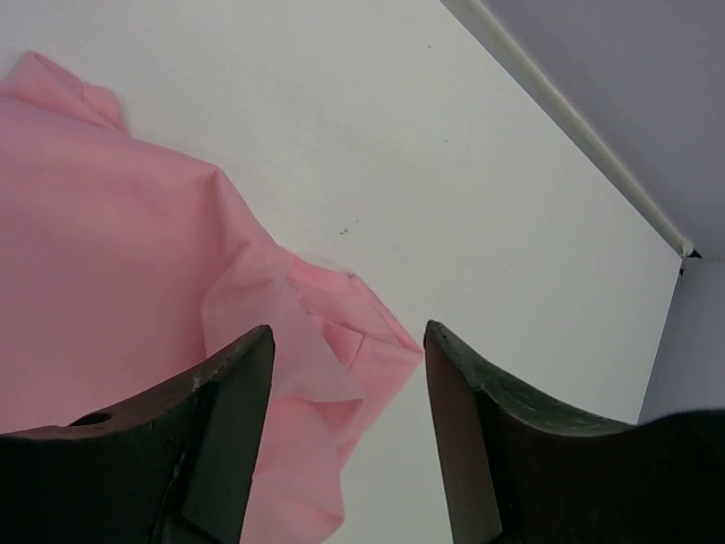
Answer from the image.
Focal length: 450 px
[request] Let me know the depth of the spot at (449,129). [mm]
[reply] 339 mm
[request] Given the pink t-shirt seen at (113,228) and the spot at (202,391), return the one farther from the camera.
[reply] the pink t-shirt seen at (113,228)
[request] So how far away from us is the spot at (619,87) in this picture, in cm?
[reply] 39 cm
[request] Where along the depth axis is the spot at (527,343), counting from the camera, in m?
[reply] 0.40 m
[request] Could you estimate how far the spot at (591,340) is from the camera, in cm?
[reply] 46 cm
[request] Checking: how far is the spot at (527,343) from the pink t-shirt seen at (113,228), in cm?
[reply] 34 cm
